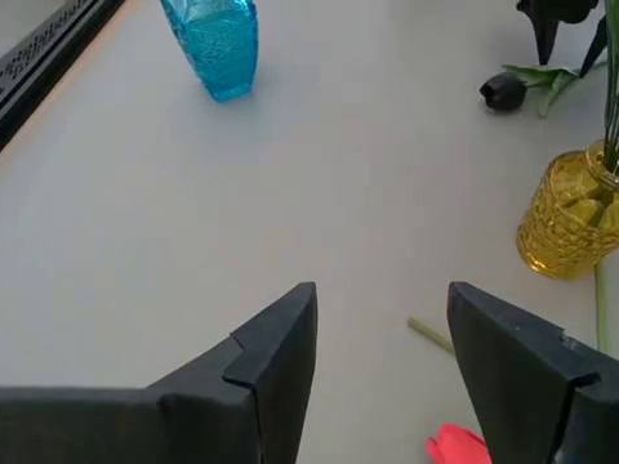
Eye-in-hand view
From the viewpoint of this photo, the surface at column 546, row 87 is 44.3 cm away.
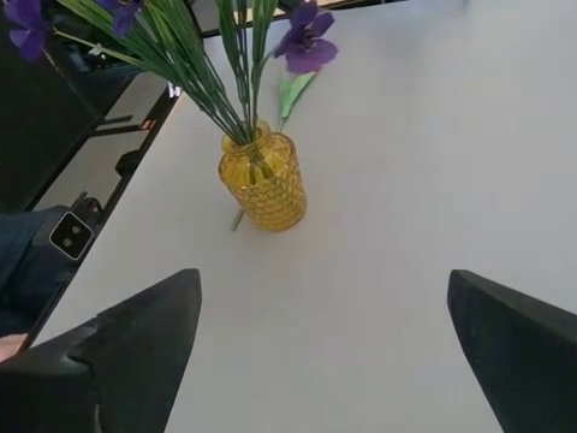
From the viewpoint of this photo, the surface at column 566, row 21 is 47.0 cm away.
